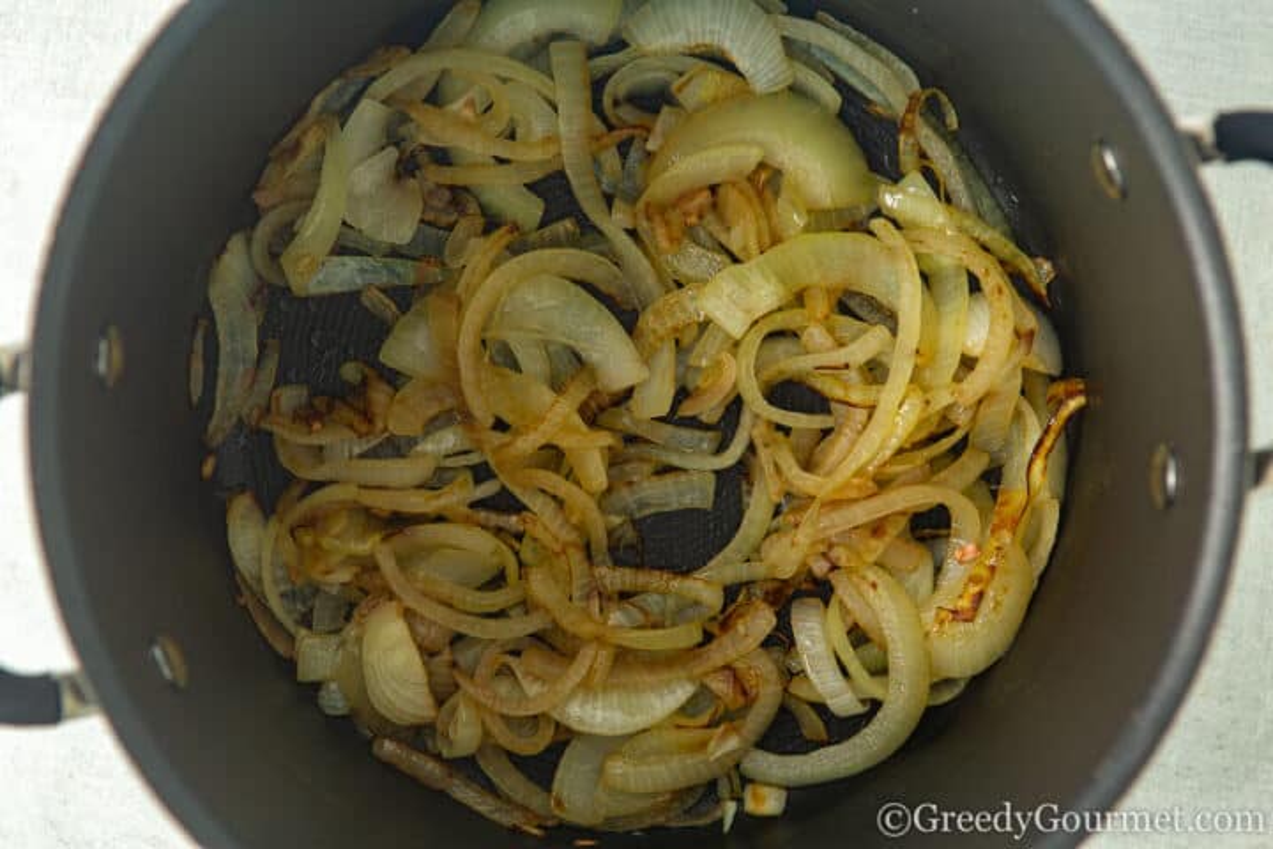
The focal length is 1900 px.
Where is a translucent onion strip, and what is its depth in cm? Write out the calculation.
Pixel: (888, 713)
Opposite edges: (815, 782), (914, 607)
Apparent size = √((914 − 815)² + (782 − 607)²) = 201 px
Real size ≈ 5.0 cm
Distance from the camera = focal length × real size / apparent size = 1900 × 5.0 / 201 = 47.3 cm
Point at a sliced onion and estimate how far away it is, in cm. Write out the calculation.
Pixel: (582, 165)
Opposite edges: (554, 45), (639, 303)
Apparent size = √((639 − 554)² + (303 − 45)²) = 272 px
Real size ≈ 6.9 cm
Distance from the camera = focal length × real size / apparent size = 1900 × 6.9 / 272 = 48.2 cm
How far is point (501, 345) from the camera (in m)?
0.48
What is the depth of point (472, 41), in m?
0.48
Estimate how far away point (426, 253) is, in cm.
48.9
